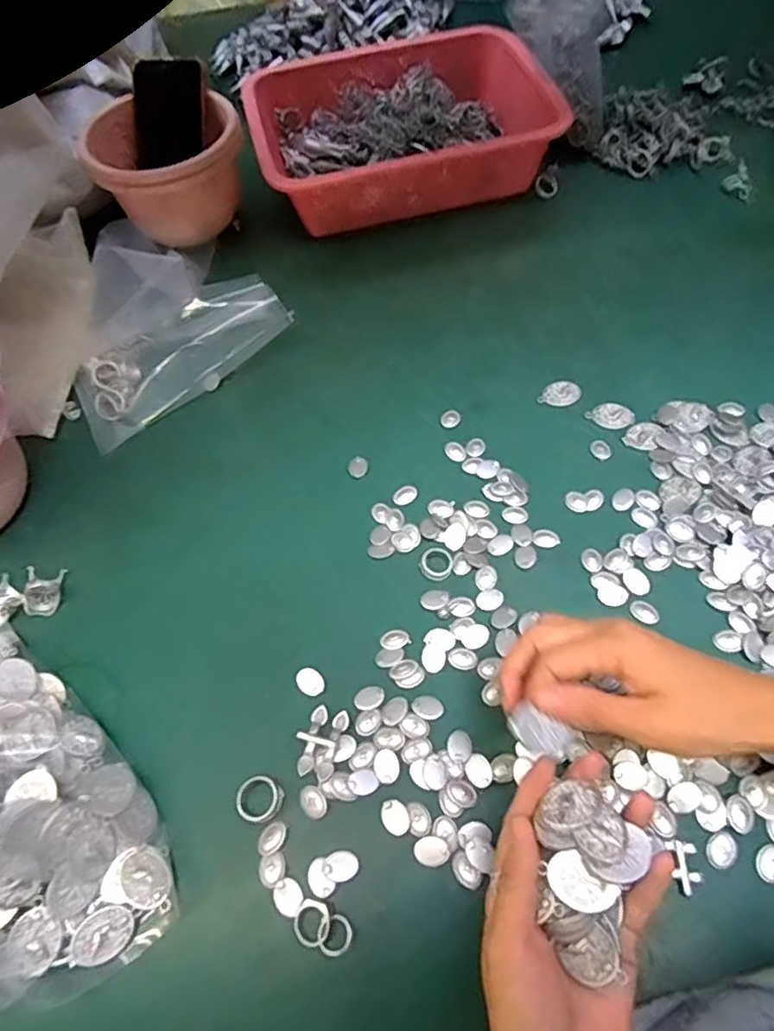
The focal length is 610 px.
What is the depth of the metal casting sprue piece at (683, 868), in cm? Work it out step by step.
Opposite edges: (675, 838), (691, 896)
True size parallel to the image plane ~ 3.3 cm
Size in pixels = sqrt((691 - 675)**2 + (896 - 838)**2) = 60 px
Distance from the camera = focal length * true size / size in pixels = 610 * 3.3 / 60 = 33.5 cm
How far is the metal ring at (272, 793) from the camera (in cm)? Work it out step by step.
Opposite edges: (260, 774), (260, 824)
True size parallel to the image plane ~ 3.0 cm
Size in pixels = 824 - 774 = 50 px
Distance from the camera = focal length * true size / size in pixels = 610 * 3.0 / 50 = 36.6 cm
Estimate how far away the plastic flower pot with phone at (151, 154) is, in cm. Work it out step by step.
Opposite edges: (163, 59), (164, 246)
True size parallel to the image plane ~ 18.7 cm
Size in pixels = sqrt((164 - 163)**2 + (246 - 59)**2) = 187 px
Distance from the camera = focal length * true size / size in pixels = 610 * 18.7 / 187 = 61.0 cm
